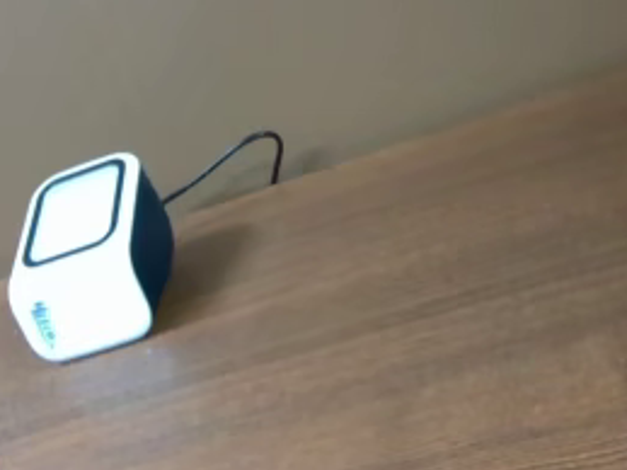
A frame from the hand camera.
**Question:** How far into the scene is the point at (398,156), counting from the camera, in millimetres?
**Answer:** 603 millimetres

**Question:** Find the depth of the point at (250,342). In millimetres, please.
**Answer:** 471 millimetres

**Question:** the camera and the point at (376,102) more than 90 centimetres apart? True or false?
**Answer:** False

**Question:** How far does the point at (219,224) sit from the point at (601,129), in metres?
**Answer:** 0.297 metres

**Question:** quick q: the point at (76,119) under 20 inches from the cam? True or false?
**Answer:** False

